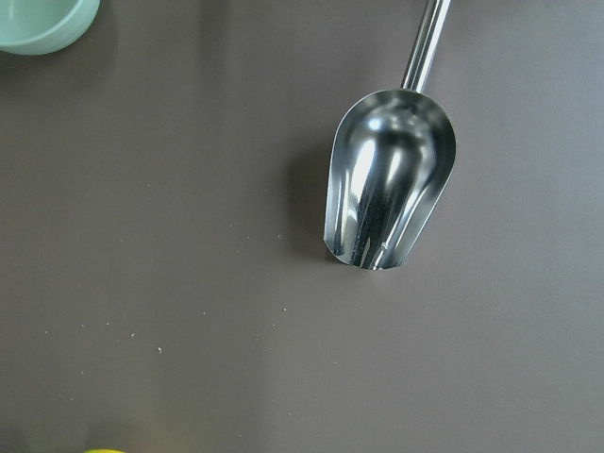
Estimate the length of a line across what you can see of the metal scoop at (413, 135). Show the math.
Actual size ≈ 9.1 cm
Edge pixels: (341, 121), (455, 144)
Size in pixels = √((455 − 341)² + (144 − 121)²) = 116 px
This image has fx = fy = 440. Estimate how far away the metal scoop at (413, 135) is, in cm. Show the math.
Distance = focal length × actual size / size in pixels = 440 × 9.1 / 116 = 34.5 cm
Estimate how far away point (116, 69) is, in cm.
40.3
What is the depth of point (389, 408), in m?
0.366
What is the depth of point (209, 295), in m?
0.380
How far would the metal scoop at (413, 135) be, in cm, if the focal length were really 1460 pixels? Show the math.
Distance = focal length × actual size / size in pixels = 1460 × 9.1 / 116 = 114.5 cm
